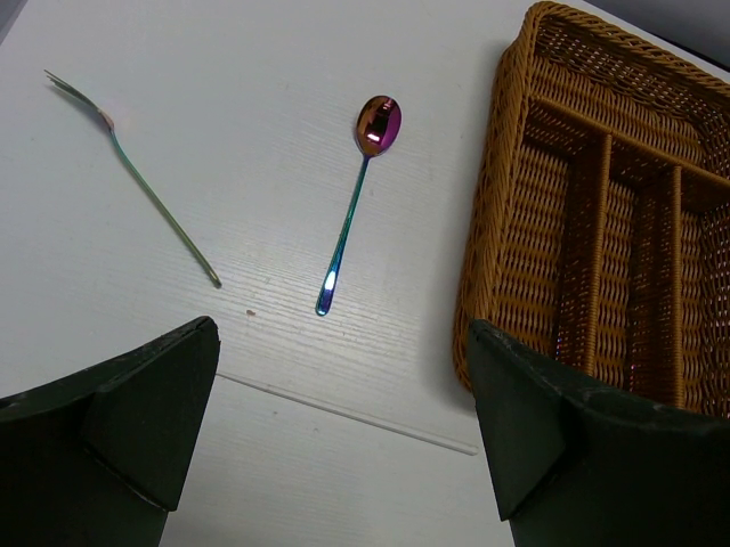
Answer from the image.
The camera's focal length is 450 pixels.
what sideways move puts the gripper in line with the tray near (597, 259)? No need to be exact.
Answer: Right 21 centimeters
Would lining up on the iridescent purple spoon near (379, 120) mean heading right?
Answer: Yes
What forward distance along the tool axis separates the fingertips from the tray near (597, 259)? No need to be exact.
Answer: 18 centimeters
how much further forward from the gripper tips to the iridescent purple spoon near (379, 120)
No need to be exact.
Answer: 29 centimeters
